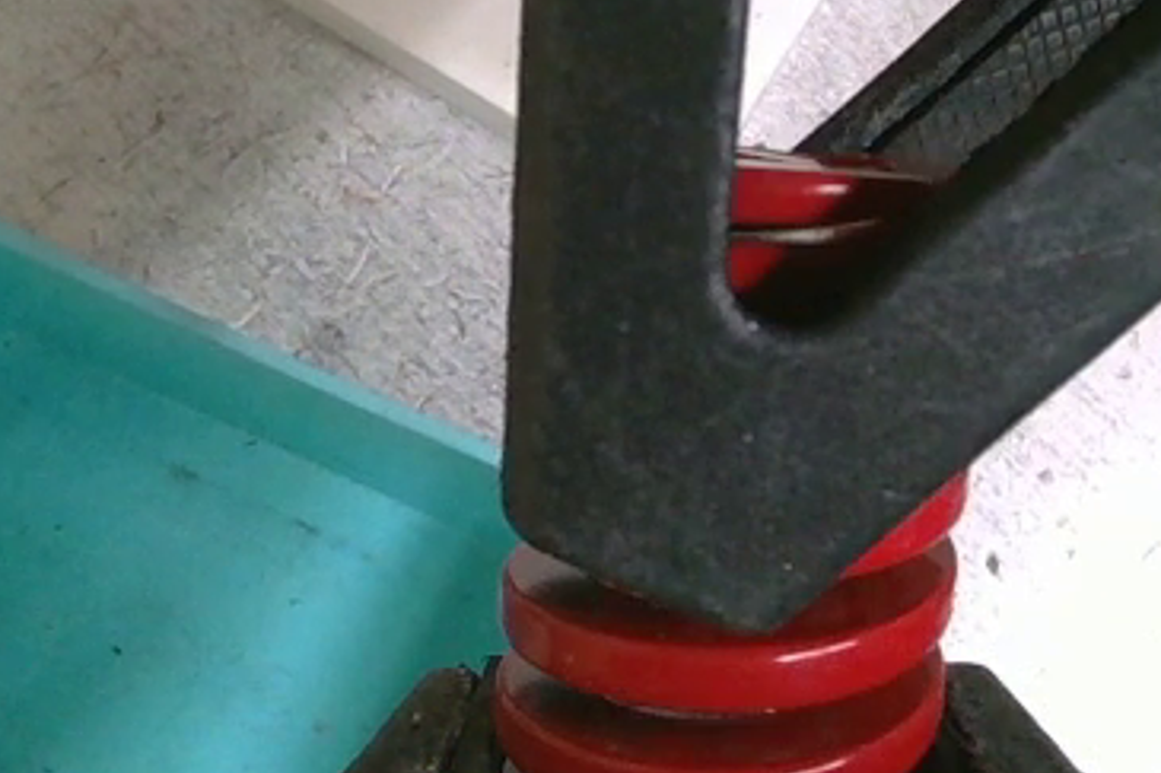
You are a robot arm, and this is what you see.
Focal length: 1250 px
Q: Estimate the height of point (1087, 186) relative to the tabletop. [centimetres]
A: roughly 22 cm
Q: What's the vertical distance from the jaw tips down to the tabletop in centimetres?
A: roughly 18 cm
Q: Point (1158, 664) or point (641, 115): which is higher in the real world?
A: point (641, 115)
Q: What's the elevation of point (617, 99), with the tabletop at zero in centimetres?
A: roughly 22 cm
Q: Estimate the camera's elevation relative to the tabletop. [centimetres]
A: roughly 28 cm
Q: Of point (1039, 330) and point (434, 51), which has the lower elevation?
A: point (434, 51)
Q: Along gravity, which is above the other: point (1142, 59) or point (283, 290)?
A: point (1142, 59)
